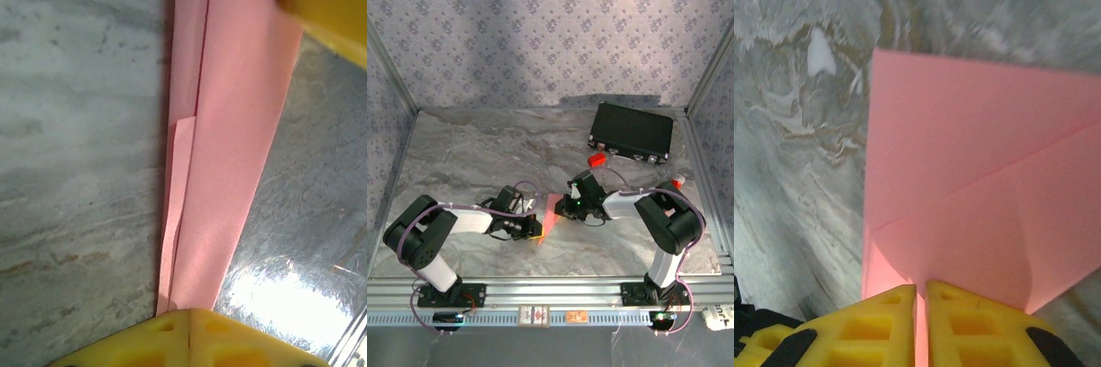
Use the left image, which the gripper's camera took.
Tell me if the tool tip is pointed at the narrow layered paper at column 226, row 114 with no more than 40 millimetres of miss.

nope

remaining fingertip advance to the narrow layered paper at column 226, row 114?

14 millimetres

